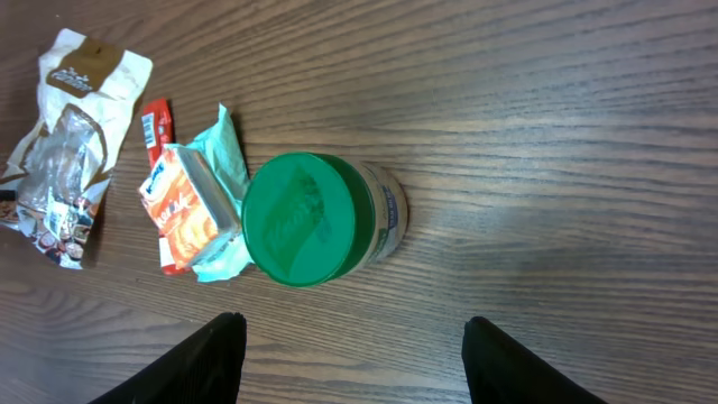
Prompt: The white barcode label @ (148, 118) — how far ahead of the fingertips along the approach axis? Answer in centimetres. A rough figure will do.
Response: About 26cm.

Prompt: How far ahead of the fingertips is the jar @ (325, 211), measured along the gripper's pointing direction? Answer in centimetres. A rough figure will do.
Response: About 8cm.

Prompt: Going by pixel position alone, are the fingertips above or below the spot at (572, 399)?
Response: Above.

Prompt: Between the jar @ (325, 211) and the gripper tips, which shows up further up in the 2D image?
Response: The jar @ (325, 211).

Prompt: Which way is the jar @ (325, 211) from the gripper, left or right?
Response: Left.

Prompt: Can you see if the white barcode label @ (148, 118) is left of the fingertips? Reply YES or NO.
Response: YES.

